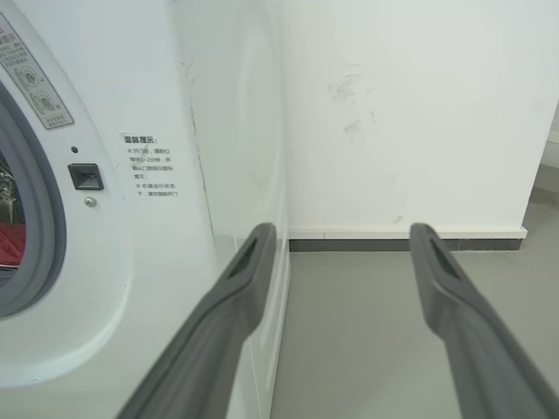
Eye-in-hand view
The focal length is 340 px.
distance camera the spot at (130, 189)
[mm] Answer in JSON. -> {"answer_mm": 282}
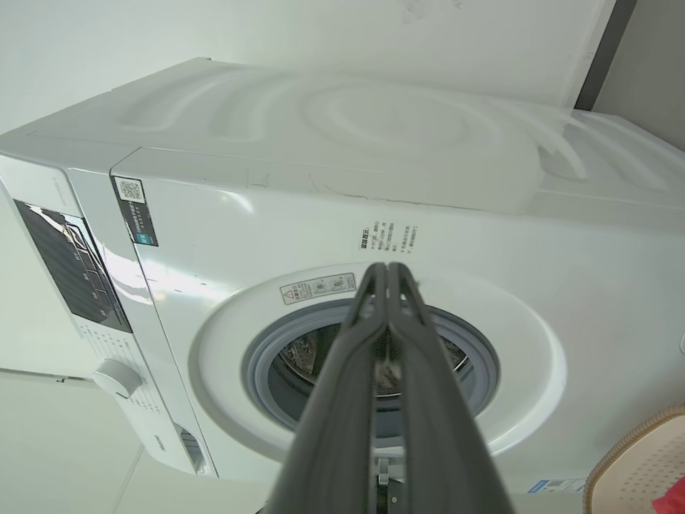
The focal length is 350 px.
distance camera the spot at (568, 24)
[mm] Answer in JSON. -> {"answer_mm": 672}
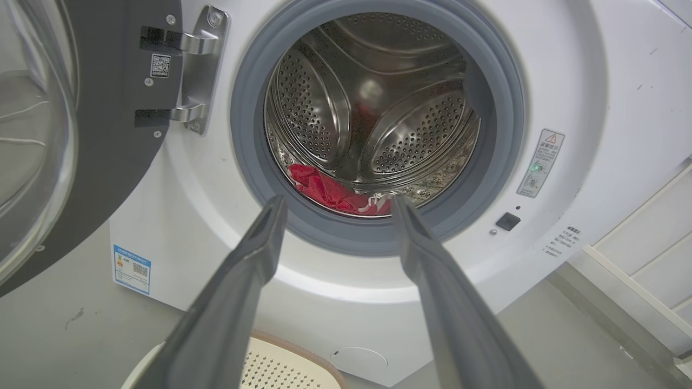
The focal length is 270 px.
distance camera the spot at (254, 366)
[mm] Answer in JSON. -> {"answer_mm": 458}
